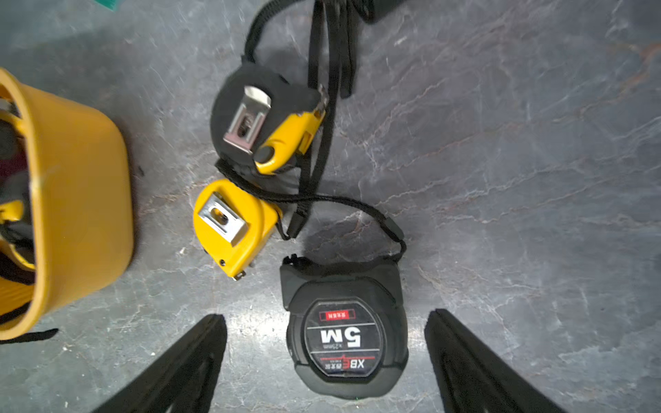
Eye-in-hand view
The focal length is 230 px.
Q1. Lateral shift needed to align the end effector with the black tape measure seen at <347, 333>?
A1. right by 0.4 inches

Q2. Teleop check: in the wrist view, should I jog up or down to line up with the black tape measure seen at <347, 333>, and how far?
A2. down by 1.0 inches

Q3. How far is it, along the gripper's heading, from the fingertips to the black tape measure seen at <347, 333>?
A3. 0.7 inches

